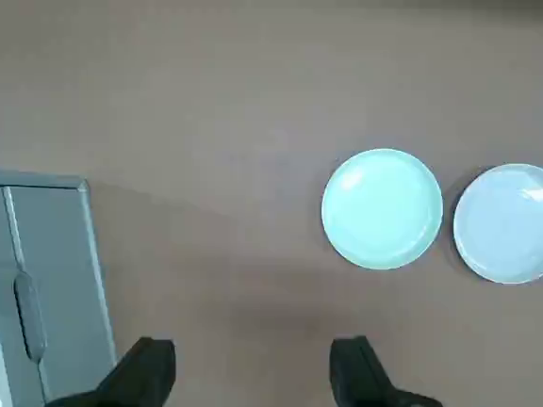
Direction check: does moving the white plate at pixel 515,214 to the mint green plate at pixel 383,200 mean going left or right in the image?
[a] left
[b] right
a
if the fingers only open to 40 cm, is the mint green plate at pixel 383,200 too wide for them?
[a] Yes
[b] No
b
